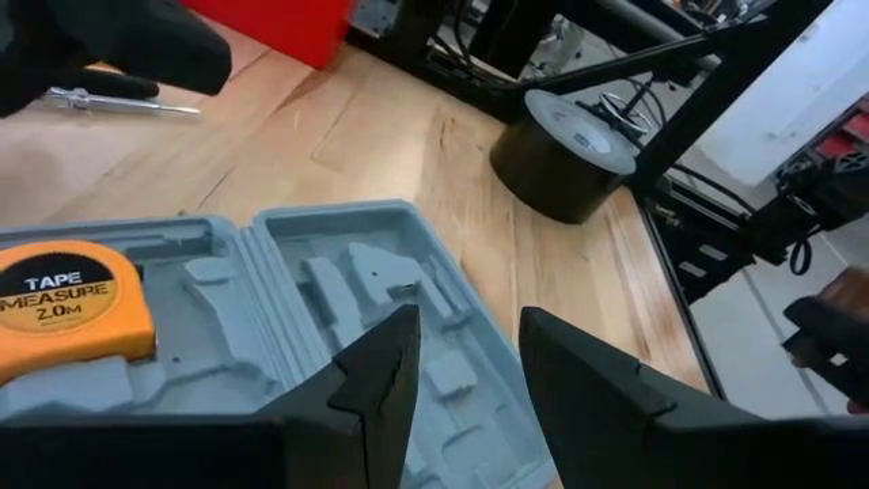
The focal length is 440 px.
- Which direction, left or right, in the camera's frame, would you tell someone to slide the gripper so it sits level with the tape measure side to side?
- left
- If a plan requires the tape measure to be left of the gripper in the camera view, is that requirement met?
- yes
- Of the two sideways gaps around the tool case at column 266, row 292, is the gap to the left border the larger one?
- no
